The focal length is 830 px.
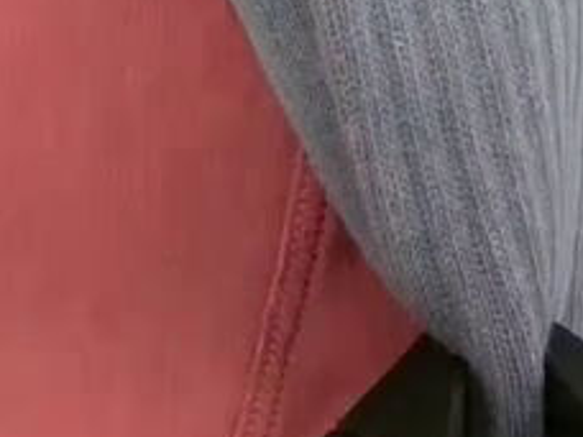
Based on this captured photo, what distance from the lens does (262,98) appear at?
10.6cm

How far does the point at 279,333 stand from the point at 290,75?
33 millimetres

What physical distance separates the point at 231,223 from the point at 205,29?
0.025 m

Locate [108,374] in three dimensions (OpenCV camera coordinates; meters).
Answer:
(-0.023, 0.020, 0.111)

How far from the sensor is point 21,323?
0.111 meters

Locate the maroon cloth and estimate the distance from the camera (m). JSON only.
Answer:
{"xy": [24, 277], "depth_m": 0.110}

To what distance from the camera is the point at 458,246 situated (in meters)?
0.092

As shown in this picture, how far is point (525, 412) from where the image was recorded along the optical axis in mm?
92

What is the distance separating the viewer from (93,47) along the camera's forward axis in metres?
0.108

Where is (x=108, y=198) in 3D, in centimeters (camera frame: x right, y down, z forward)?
(-2.2, -0.3, 10.9)

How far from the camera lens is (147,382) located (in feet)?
0.362

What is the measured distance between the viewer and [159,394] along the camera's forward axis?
11.0 centimetres

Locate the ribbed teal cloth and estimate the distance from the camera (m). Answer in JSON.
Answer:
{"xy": [561, 72], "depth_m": 0.096}

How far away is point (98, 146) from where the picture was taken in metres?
0.109

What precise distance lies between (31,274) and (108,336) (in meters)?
0.012
